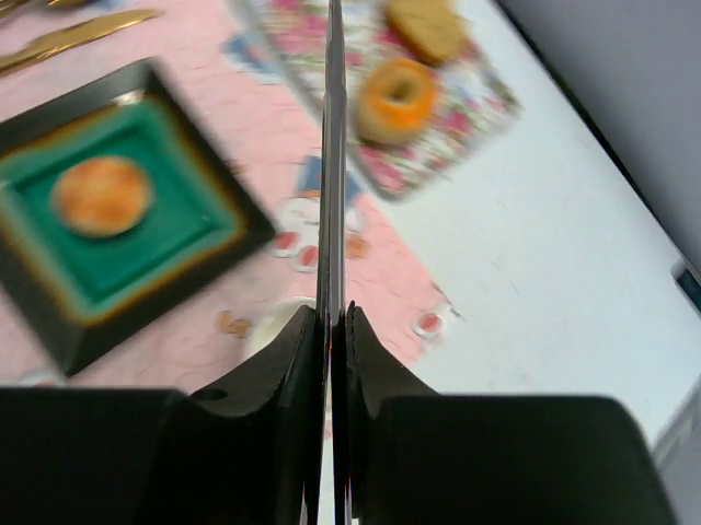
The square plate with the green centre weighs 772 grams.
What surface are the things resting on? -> A white table with a pink patterned cloth
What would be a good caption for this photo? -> A robot gripper hovers over a table set with baked goods on a square plate and a floral tray.
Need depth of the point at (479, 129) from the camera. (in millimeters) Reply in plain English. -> Roughly 498 millimeters.
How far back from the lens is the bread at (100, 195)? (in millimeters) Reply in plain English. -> The depth is 365 millimeters.
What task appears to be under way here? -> A gripper seems to be getting ready to pick up or move food on the table.
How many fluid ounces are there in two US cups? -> 16 fluid ounces
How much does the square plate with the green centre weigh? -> The square plate with the green centre weighs 772 grams.
